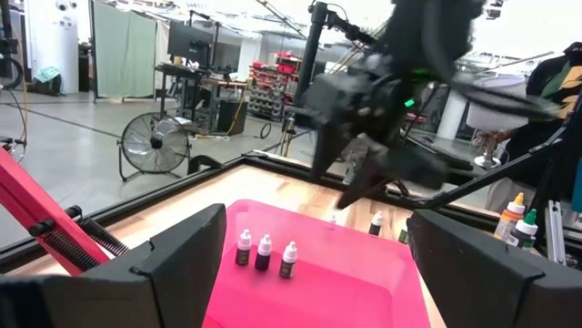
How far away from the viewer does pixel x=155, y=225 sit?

The distance from the camera to pixel x=155, y=225 is 20 in.

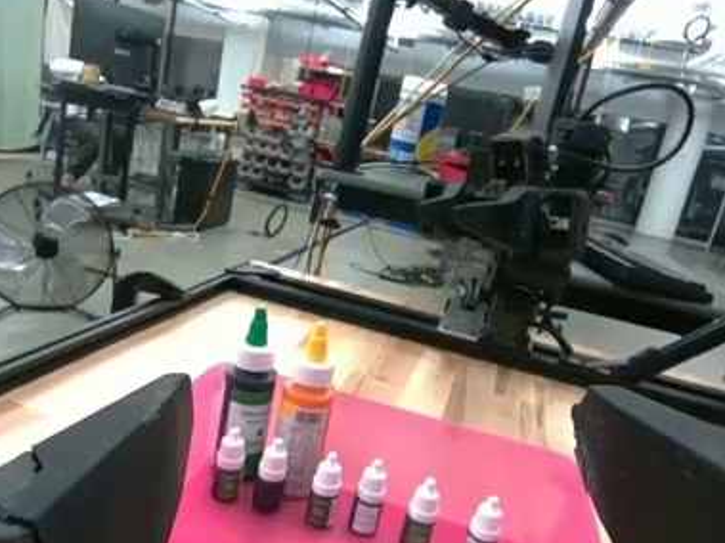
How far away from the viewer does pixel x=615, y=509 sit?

The distance from the camera to pixel x=615, y=509 is 4 in.

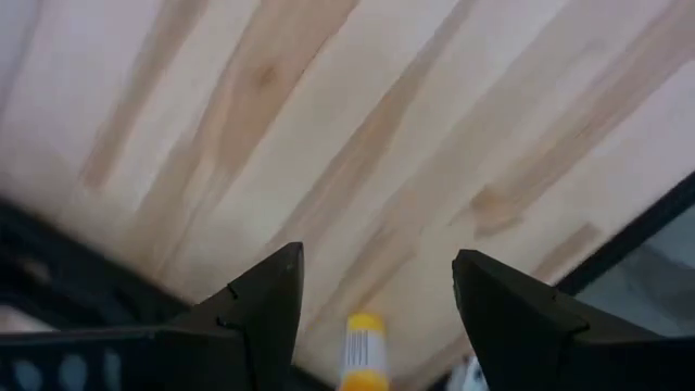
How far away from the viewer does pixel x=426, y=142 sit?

The distance from the camera to pixel x=426, y=142 is 9 in.

